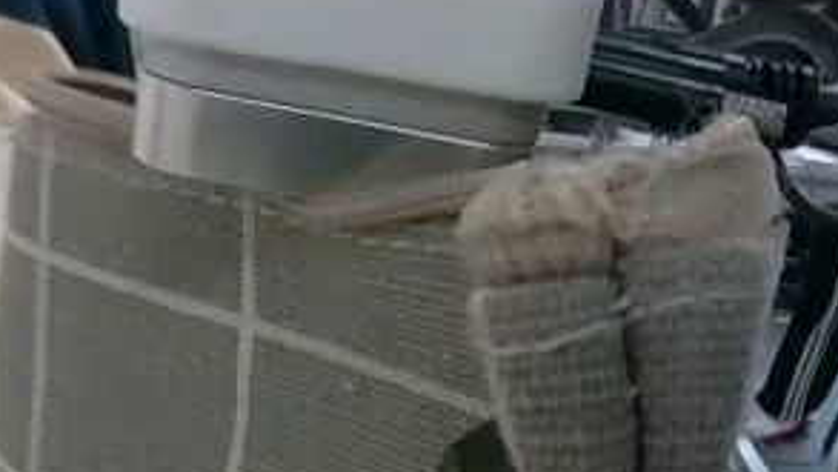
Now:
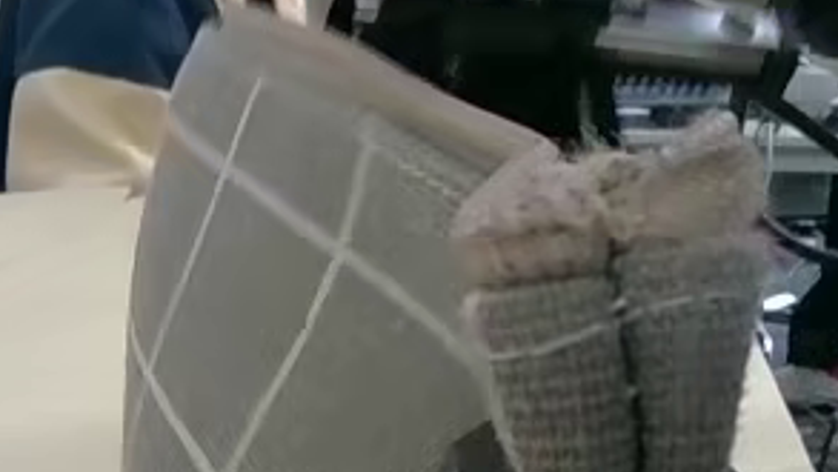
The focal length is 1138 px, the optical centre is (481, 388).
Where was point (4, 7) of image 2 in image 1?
out of view
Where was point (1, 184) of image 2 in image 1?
out of view
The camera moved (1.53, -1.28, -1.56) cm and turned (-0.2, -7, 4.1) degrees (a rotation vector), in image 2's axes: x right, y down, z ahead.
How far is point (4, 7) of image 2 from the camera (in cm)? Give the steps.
Match in image 1: out of view, so can't triangulate
Depth: about 89.3 cm
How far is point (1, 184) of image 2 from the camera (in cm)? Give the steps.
Match in image 1: out of view, so can't triangulate
Depth: about 89.2 cm
